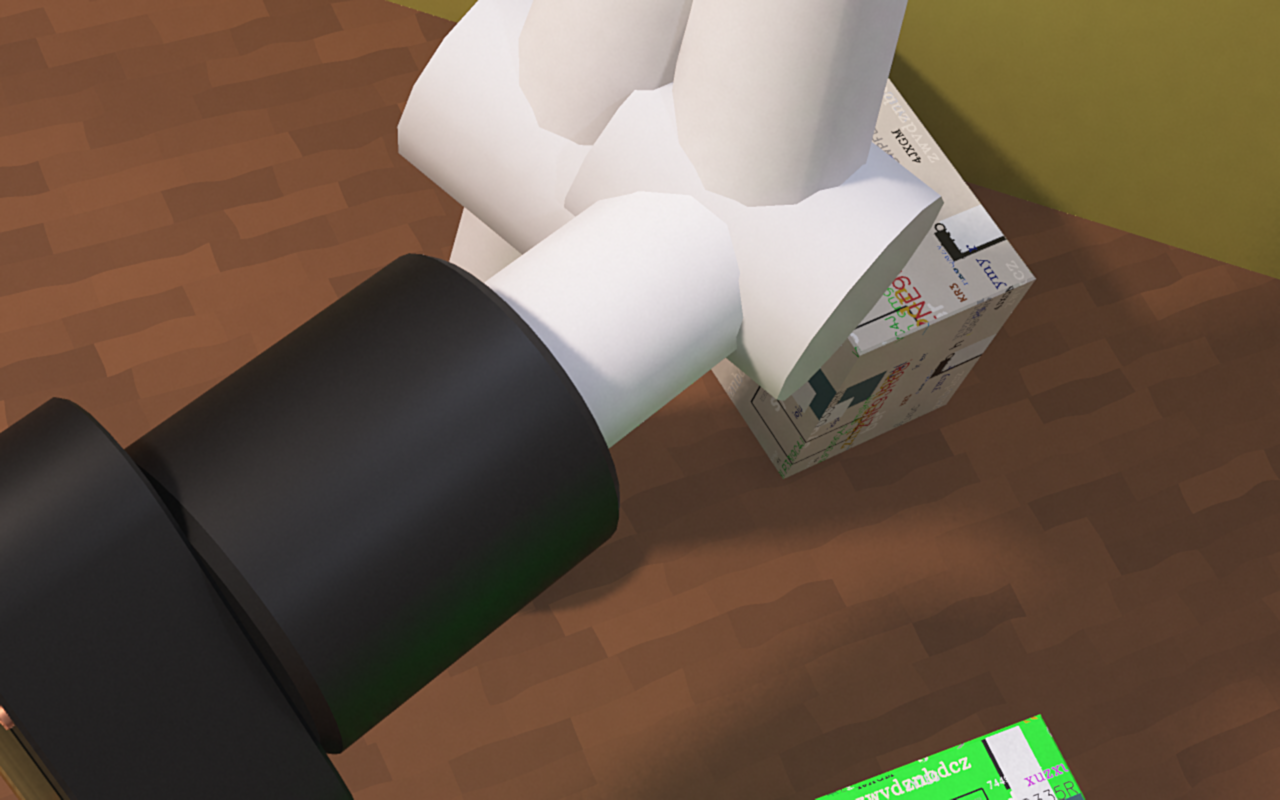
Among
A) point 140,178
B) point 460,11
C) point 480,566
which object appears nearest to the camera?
point 480,566

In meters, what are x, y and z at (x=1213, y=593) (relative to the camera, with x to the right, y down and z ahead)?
(0.189, 0.064, 0.688)

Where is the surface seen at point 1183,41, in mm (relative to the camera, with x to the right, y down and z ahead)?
(176, -116, 674)

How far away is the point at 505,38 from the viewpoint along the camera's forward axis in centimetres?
45.9

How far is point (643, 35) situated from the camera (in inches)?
16.85

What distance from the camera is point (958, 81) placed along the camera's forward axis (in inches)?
27.94

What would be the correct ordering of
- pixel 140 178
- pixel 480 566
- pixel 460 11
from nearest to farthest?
pixel 480 566
pixel 140 178
pixel 460 11

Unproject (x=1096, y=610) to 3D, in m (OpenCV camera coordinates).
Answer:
(0.147, 0.068, 0.674)

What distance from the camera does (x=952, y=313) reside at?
0.620 meters

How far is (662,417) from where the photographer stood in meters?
0.673

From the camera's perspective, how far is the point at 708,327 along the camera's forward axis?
43.6 centimetres

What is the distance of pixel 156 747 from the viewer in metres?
0.382

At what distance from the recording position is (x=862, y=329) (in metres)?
0.609

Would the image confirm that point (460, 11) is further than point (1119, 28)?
Yes

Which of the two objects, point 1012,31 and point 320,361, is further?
point 1012,31

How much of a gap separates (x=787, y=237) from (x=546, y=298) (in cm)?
5.2

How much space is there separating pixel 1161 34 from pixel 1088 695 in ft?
0.700

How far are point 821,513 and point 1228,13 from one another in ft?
0.670

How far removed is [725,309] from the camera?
43.7 cm

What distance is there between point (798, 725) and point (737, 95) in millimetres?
266

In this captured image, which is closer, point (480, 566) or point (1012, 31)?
point (480, 566)

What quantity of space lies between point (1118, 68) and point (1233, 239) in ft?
0.317

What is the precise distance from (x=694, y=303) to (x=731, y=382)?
0.807 ft
